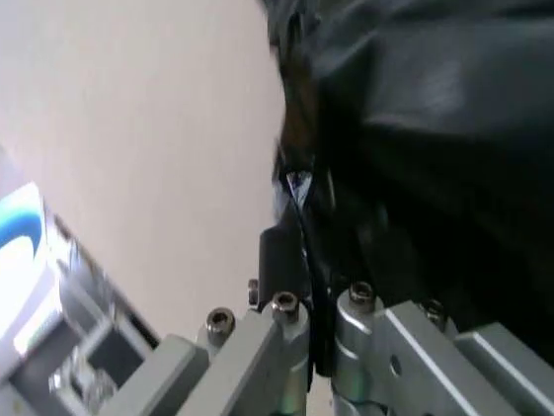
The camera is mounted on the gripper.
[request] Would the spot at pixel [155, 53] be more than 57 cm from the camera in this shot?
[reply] Nope.
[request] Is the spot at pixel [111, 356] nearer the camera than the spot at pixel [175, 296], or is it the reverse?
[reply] The spot at pixel [175, 296].
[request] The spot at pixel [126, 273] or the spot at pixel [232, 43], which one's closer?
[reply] The spot at pixel [232, 43].
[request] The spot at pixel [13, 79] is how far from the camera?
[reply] 45.3 cm.
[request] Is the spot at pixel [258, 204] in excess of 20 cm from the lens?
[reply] Yep.
